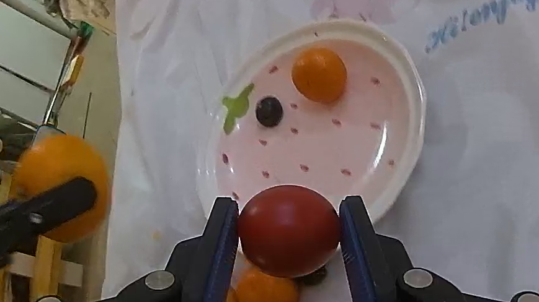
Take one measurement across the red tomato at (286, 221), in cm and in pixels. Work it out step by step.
True span: about 3.0 cm
Edges: (278, 185), (300, 277)
Span in the image = sqrt((300 - 278)^2 + (277 - 185)^2) = 95 px
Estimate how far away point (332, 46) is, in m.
0.319
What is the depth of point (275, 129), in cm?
33.2
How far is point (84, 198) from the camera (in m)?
0.174
